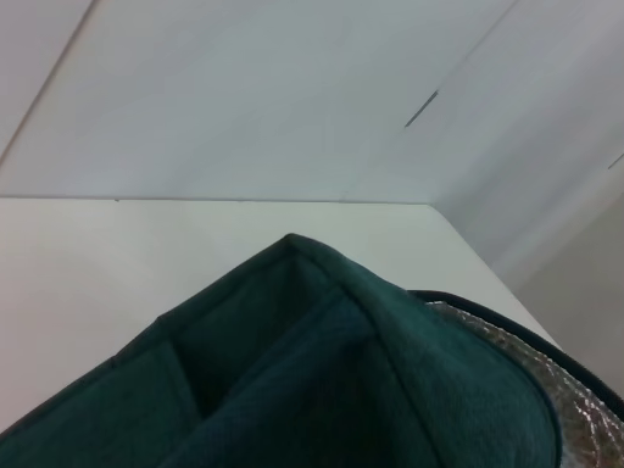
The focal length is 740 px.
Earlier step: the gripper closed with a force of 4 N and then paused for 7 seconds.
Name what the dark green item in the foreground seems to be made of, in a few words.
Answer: Fabric or cloth.
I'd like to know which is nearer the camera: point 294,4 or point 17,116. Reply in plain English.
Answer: Checking point 294,4 against point 17,116, the one with less depth is point 17,116.
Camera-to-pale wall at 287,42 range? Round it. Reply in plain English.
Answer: Seen from the camera, the pale wall at 287,42 lies at a depth of 19 inches.
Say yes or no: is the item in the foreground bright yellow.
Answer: No, it's dark green.
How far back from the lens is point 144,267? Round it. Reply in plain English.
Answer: Along the camera's viewing axis, point 144,267 is 19 inches out.
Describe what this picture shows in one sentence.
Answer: A dark green piece of fabric fills the lower part of the view, with a dark-rimmed, shiny, speckled object at the lower right and plain pale surfaces behind.
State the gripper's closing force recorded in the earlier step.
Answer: The gripper closed with a force of 4 N.
